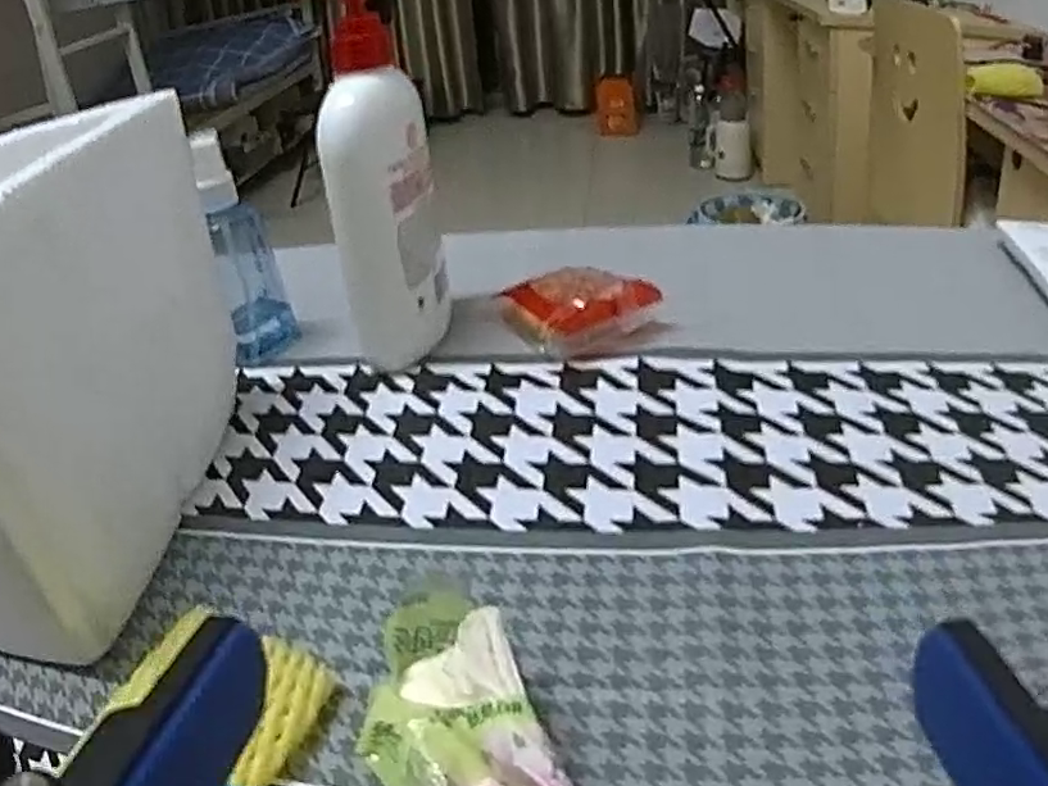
max dimension of the red snack packet: 6.5 cm
the pump bottle range from camera: 28.9 cm
the red snack packet or the table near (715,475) farther away: the red snack packet
